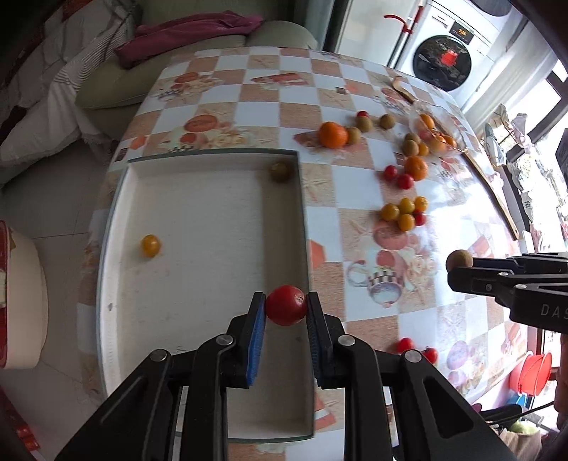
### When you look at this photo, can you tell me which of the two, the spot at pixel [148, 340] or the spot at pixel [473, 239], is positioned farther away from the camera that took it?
the spot at pixel [473, 239]

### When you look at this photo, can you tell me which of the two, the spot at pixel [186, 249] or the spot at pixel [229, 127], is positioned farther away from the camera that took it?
the spot at pixel [229, 127]

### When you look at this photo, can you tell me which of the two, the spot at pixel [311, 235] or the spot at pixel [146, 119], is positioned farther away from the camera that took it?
the spot at pixel [146, 119]

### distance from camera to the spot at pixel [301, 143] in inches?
10.8 in

